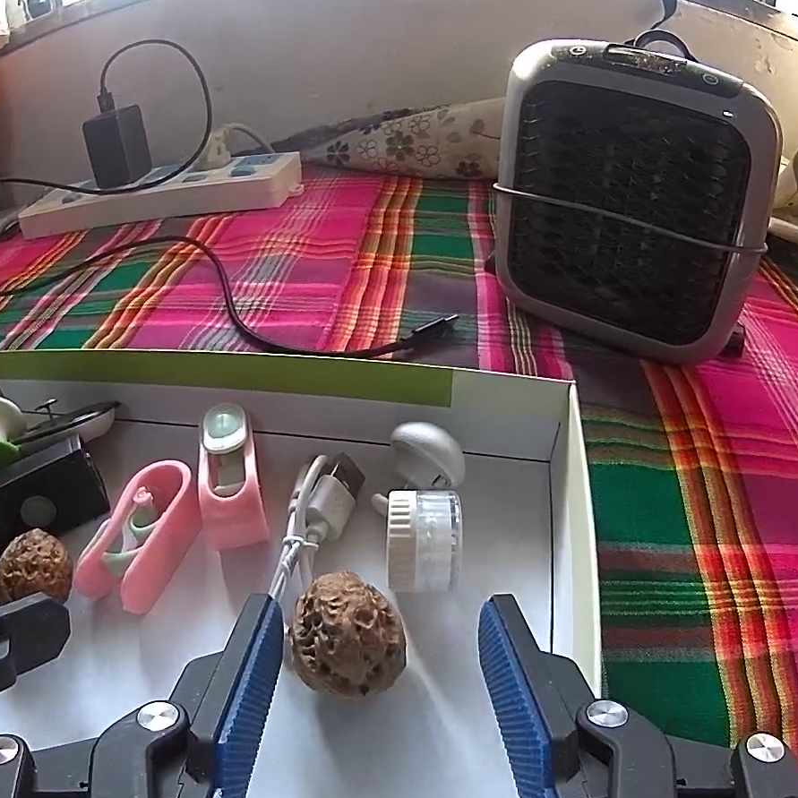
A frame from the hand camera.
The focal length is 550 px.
Once the image is turned upside down by a half-turn rotation, is the white round gadget located at (422, 522) on the right or left of the grey heater located at (636, 163)?
Options: right | left
right
Which way would a fan aimed from the grey heater located at (636, 163) at the white round gadget located at (422, 522) push the air, left or right as seen by the camera?
Options: right | left
left
If this image were a map with north pointing up, which of the grey heater located at (636, 163) or the white round gadget located at (422, 522) would lie further north?
Options: the grey heater | the white round gadget
the grey heater
